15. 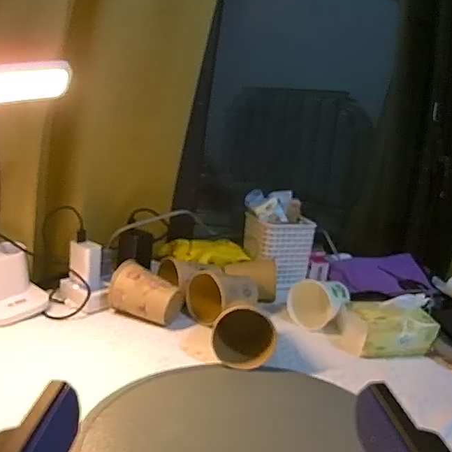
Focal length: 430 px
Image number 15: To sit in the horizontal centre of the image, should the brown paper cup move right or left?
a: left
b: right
b
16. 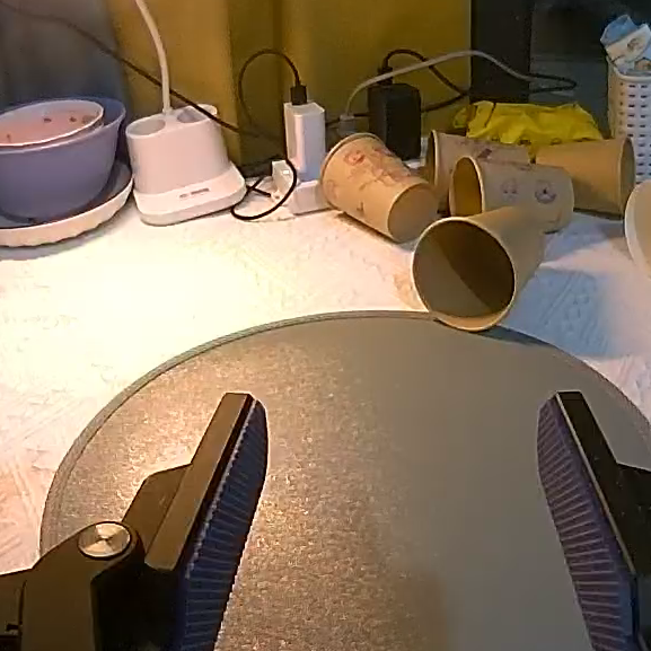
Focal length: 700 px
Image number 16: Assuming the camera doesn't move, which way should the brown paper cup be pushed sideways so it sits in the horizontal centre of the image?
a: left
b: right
a
